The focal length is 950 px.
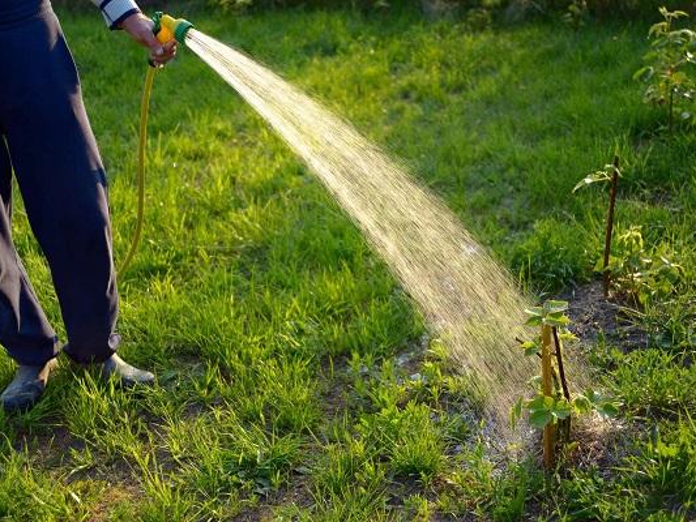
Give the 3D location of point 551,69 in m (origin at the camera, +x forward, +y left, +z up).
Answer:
(5.39, -1.15, 1.08)

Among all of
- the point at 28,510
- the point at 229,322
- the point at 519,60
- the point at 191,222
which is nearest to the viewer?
the point at 28,510

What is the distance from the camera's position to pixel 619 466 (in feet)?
8.89

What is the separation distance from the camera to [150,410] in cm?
321

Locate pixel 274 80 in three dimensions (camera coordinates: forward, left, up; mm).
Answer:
(3875, 298, 736)

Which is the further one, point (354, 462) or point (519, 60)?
point (519, 60)

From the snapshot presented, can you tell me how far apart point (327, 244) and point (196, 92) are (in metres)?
2.12

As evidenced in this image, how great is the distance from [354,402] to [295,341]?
0.39 metres

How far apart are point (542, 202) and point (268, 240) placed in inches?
47.8

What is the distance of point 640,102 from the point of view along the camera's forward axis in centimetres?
464

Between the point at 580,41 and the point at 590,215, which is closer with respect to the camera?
the point at 590,215

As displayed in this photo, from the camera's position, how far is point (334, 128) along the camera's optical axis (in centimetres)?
412

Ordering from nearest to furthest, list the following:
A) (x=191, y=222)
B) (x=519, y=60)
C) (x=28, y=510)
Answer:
(x=28, y=510) → (x=191, y=222) → (x=519, y=60)

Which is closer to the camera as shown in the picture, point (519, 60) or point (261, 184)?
point (261, 184)

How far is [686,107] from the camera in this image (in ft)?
14.6

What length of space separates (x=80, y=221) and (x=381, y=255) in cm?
137

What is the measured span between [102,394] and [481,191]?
1.99 metres

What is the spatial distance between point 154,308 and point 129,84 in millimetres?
2743

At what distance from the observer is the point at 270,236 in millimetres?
4185

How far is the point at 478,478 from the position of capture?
274 cm

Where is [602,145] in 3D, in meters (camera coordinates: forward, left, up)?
(4.42, -1.18, 0.53)

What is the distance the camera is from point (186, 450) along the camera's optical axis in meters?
3.01

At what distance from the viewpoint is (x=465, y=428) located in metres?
2.97
